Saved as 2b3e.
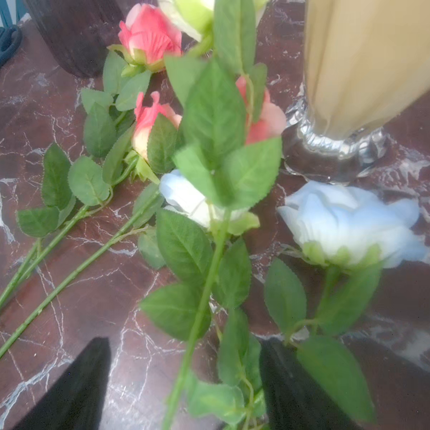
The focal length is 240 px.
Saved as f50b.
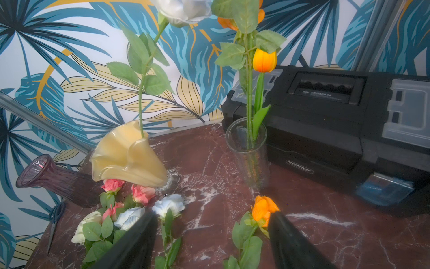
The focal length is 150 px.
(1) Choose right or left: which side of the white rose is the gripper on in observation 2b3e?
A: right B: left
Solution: B
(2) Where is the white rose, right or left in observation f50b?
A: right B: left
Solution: B
